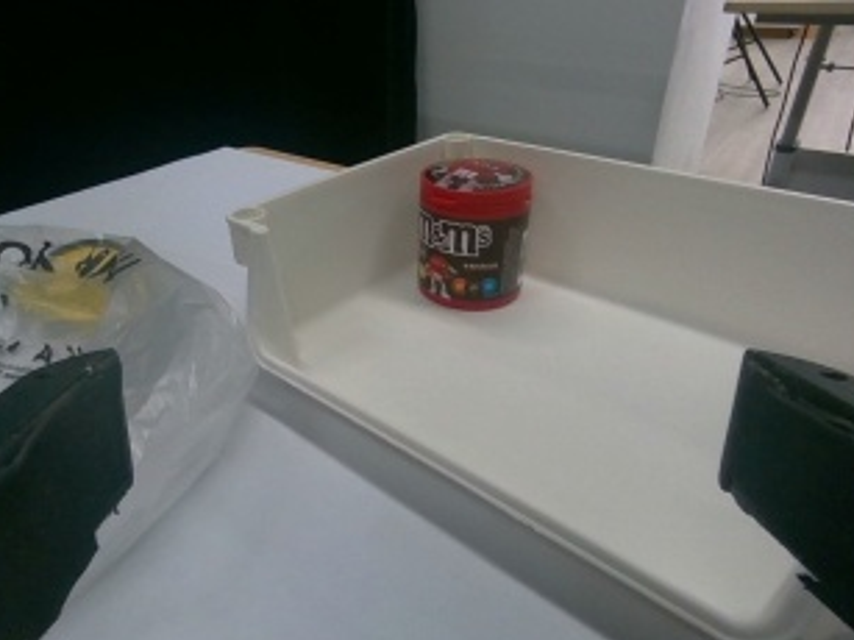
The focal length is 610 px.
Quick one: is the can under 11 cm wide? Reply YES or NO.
YES
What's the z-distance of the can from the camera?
roughly 32.6 cm
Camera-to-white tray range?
roughly 29.3 cm
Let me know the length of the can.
roughly 8.7 cm
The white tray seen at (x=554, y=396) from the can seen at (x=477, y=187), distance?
roughly 11.8 cm
